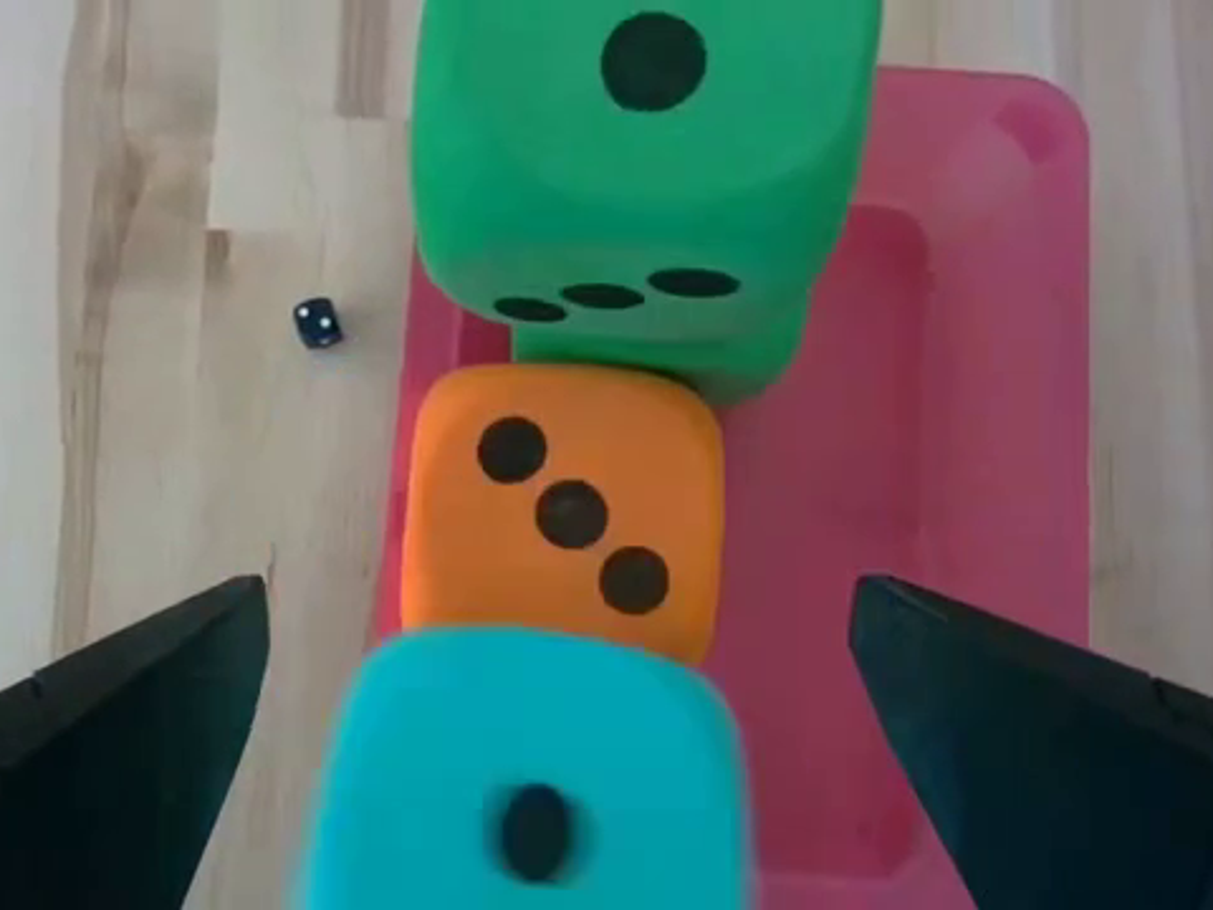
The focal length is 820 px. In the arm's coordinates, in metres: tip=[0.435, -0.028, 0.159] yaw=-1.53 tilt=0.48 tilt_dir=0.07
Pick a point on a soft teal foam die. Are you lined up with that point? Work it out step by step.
Soft teal foam die: at (521, 769)
Going straight down, the gripper lands at: (540, 592)
Error right in the image ~ -0.006 m
Error up in the image ~ -0.030 m
Image right, in the arm's axes = (cos(yaw), sin(yaw)) = (cos(-1.53), sin(-1.53)) = (0.041, -0.999)
Image up, in the arm's axes = (-sin(yaw), cos(yaw)) = (0.999, 0.041)
Move = error right * image right + error up * image up = -0.006 * (0.041, -0.999) + (-0.030) * (0.999, 0.041) = (-0.030, 0.005) m
Target = tip + move = (0.435, -0.028) + (-0.030, 0.005) = (0.405, -0.023) m
Distance to move = sqrt((-0.030)**2 + 0.005**2) = 0.030 m
Lined up (within 0.02 m)? 0.030 >= 0.02, so no
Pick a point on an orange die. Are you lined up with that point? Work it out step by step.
Orange die: at (559, 516)
Going straight down, the gripper lands at: (540, 592)
Error right in the image ~ 0.005 m
Error up in the image ~ 0.019 m
Image right, in the arm's axes = (cos(yaw), sin(yaw)) = (cos(-1.53), sin(-1.53)) = (0.041, -0.999)
Image up, in the arm's axes = (-sin(yaw), cos(yaw)) = (0.999, 0.041)
Move = error right * image right + error up * image up = 0.005 * (0.041, -0.999) + 0.019 * (0.999, 0.041) = (0.019, -0.004) m
Target = tip + move = (0.435, -0.028) + (0.019, -0.004) = (0.454, -0.032) m
Distance to move = sqrt(0.019**2 + (-0.004)**2) = 0.019 m
Lined up (within 0.02 m)? 0.019 < 0.02, so yes
